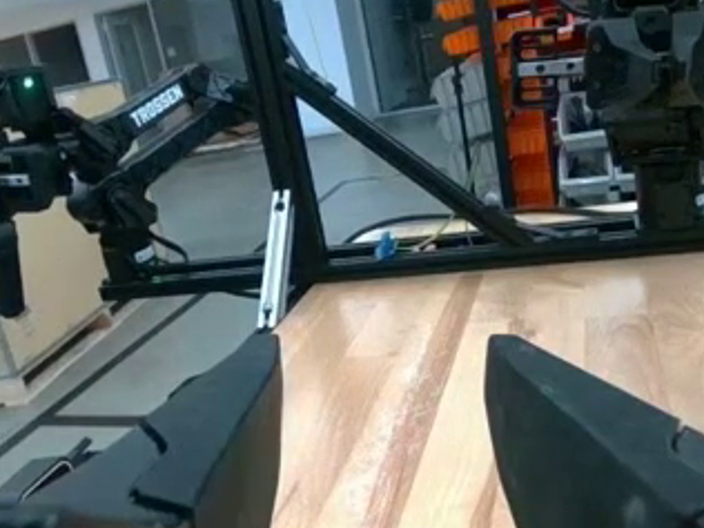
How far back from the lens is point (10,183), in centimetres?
71.4cm
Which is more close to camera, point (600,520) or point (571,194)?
point (600,520)
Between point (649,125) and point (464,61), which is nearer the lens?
point (649,125)
